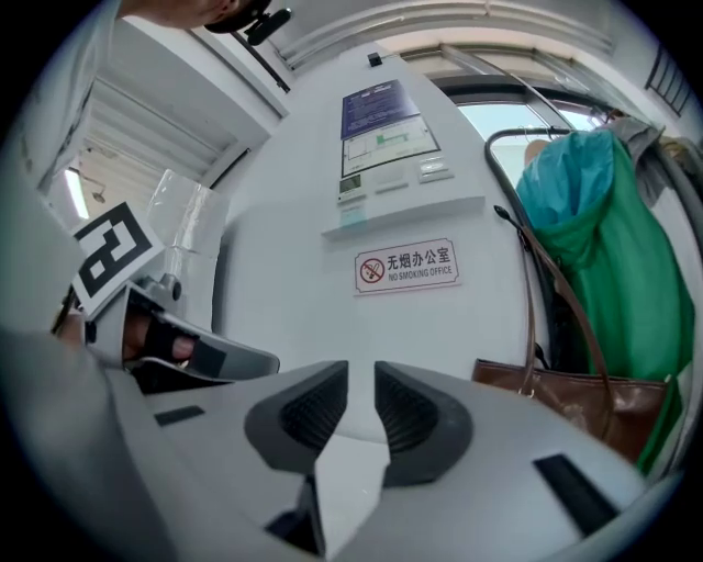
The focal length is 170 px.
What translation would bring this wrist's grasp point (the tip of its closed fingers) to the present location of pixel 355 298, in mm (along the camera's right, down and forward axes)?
(4, -7, 310)

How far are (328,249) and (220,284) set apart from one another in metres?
0.690

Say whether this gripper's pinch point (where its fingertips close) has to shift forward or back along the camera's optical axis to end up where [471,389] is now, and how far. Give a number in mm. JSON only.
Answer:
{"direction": "back", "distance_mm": 48}

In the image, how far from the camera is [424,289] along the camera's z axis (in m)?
0.351

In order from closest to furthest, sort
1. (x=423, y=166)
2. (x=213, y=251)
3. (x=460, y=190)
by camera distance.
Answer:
(x=460, y=190), (x=423, y=166), (x=213, y=251)

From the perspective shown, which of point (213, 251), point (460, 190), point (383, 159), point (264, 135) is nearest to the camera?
point (460, 190)

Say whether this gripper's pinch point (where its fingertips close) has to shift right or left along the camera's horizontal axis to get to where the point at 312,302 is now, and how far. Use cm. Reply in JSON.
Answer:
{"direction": "left", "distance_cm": 12.1}

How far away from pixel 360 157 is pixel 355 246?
0.293 m

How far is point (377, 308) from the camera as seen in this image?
1.271 feet

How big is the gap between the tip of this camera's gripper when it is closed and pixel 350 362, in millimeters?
317

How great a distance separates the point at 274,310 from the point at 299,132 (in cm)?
96.5

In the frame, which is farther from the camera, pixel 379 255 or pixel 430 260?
pixel 379 255

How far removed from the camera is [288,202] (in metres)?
0.603

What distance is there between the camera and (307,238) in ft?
1.724

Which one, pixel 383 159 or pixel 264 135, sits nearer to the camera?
pixel 383 159

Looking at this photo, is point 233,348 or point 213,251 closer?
point 233,348

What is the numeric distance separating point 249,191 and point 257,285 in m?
0.625

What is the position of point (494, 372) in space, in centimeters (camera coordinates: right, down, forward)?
(25.3, 17.0, 22.7)

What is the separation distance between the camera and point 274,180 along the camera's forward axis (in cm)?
70.0

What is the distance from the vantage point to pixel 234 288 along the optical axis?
65.4cm

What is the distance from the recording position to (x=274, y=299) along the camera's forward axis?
53.5 cm

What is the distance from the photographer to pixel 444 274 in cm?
33.9

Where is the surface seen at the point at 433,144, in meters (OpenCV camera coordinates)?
(0.214, -0.378, 0.361)

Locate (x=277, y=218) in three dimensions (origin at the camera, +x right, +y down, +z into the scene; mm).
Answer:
(-321, -246, 612)

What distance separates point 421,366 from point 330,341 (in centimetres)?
23.2

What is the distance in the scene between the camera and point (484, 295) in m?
0.293

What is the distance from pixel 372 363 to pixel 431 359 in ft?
0.432
